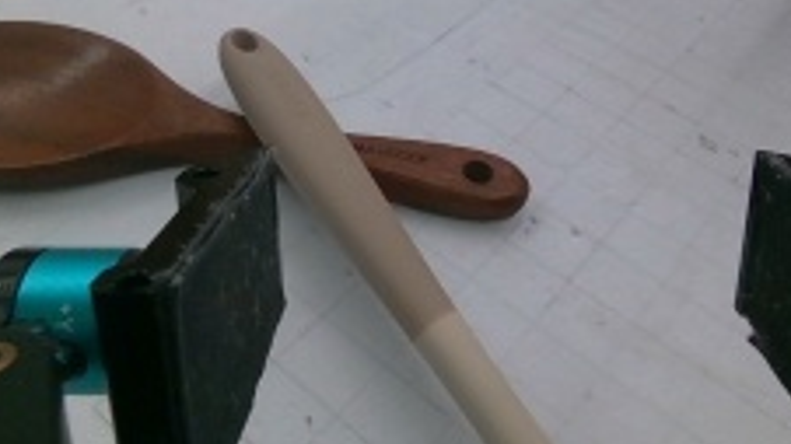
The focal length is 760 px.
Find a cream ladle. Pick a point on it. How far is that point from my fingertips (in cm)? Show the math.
Where the fingertips would meet: at (502, 213), depth ≈ 11.4 cm
Cream ladle: at (432, 323), depth ≈ 19.1 cm
Ahead = object depth − fingertip depth = 19.1 − 11.4 = 7.7 cm
Right of the fingertips ≈ -1.1 cm
Down from the fingertips ≈ 3.3 cm
Distance = √(ahead² + right² + down²) = √(7.7² + (-1.1)² + 3.3²) = 8.4 cm
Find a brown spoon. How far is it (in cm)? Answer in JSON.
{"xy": [64, 103], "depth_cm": 25.0}
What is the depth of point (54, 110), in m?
0.248
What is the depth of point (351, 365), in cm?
20.8
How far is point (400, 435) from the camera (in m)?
0.196
